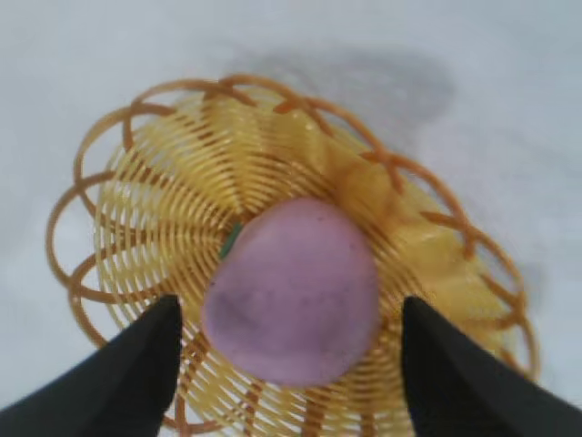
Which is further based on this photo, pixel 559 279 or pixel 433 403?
pixel 559 279

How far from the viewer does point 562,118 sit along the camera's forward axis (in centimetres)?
19.6

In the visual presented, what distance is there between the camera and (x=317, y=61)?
8.01 inches

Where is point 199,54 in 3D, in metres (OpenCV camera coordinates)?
(-0.042, -0.068, 0.208)

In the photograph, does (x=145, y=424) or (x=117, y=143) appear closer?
(x=145, y=424)

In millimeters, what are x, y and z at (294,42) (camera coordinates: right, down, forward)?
(0, -72, 203)

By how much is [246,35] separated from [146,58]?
0.05 meters

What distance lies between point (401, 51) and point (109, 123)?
0.14 metres

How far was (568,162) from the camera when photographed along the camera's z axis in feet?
0.65

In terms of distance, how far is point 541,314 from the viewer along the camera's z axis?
0.695 ft

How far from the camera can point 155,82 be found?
8.35 inches

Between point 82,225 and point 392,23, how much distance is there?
0.17m

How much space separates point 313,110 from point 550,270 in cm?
12.7

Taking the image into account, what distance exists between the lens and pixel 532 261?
0.21 meters

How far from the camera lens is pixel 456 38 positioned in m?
0.20

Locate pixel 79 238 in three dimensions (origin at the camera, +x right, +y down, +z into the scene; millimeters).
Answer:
(-104, 15, 228)

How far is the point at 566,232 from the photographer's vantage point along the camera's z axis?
0.673 feet

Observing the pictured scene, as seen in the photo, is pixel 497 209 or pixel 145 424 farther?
pixel 497 209

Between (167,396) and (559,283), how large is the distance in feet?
0.58

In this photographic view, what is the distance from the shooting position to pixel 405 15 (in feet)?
0.64

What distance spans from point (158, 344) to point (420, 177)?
0.14m
